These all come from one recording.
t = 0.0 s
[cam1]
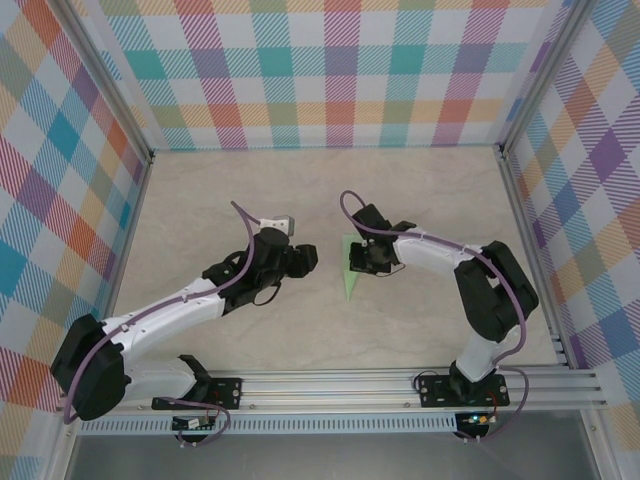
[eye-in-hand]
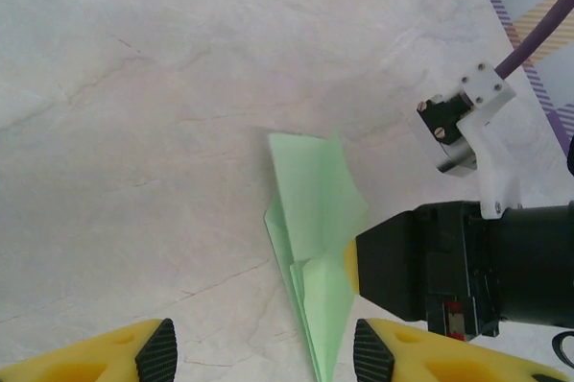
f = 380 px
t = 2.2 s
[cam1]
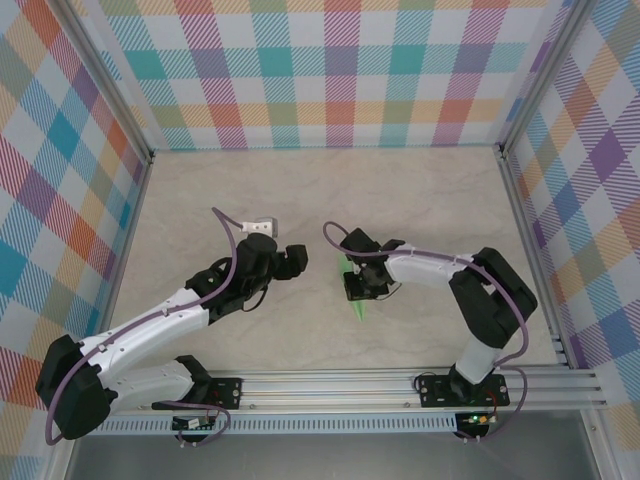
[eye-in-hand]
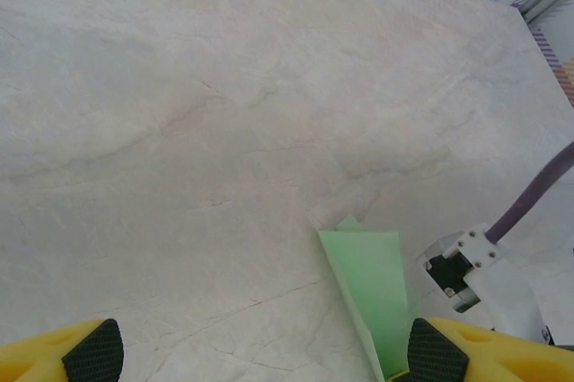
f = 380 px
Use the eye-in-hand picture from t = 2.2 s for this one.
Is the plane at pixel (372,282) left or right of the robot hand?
The plane at pixel (372,282) is positioned to the gripper's right.
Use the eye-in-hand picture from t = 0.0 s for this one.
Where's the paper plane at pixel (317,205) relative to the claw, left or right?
To grasp the paper plane at pixel (317,205), the jaws have to slide right.
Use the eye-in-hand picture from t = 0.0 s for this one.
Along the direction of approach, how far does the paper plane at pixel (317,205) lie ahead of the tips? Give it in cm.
In the gripper's forward direction, the gap from the tips to the paper plane at pixel (317,205) measures 20.7 cm.
